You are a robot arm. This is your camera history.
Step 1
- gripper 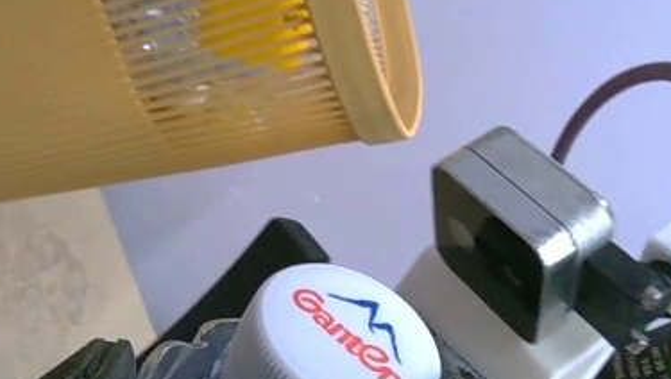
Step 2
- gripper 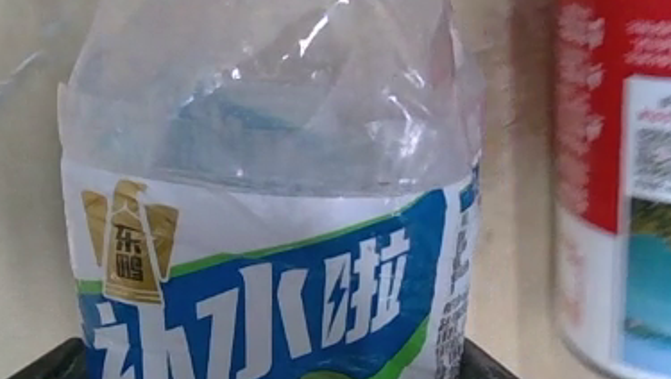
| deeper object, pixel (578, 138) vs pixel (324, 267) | Pixel (578, 138). |
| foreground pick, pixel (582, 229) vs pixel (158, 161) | Pixel (158, 161). |
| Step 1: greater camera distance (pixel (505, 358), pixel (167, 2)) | Pixel (167, 2). |
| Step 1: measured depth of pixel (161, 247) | 741 mm. |
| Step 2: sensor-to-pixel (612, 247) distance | 163 mm. |
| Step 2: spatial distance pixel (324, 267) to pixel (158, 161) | 26 mm. |
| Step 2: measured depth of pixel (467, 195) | 110 mm. |
